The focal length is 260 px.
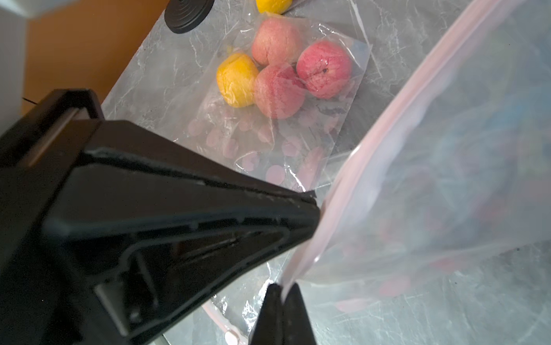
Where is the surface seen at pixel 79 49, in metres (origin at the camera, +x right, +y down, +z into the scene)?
(-0.383, -0.226, 0.507)

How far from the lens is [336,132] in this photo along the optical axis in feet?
1.006

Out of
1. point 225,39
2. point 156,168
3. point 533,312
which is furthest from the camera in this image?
point 225,39

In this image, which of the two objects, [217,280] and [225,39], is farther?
[225,39]

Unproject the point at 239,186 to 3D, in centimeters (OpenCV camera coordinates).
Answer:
(-1.2, 0.4, 8.9)

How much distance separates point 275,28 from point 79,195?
0.305 metres

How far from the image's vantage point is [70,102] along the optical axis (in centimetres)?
10.7

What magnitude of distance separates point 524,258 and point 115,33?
70.5 cm

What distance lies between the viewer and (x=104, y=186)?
0.236 feet

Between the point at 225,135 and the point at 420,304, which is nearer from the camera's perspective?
the point at 420,304

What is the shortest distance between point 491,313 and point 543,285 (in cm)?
4.2

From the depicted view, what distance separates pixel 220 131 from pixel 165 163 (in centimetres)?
30.7

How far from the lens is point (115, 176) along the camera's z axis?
7.5cm

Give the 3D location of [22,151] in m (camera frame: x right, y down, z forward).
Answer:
(-0.079, -0.007, 0.084)

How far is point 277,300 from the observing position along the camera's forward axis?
8.7 centimetres

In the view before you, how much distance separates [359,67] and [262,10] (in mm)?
189

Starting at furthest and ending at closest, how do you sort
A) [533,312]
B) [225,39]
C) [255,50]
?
[225,39] → [255,50] → [533,312]

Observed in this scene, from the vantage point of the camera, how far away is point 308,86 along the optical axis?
29.5 centimetres

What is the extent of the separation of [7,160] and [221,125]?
1.028 feet

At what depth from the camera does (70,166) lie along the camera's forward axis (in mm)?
73

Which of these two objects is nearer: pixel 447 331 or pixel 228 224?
pixel 228 224

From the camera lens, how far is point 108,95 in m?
0.545

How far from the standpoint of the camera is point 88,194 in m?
0.068
